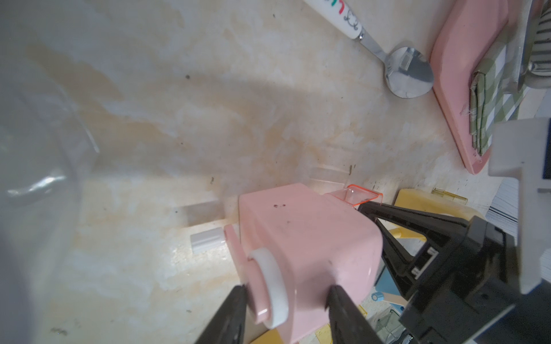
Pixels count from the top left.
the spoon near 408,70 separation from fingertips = 19cm
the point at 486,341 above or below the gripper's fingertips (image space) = below
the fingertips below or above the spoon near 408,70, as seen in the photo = below
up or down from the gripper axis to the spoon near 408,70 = up
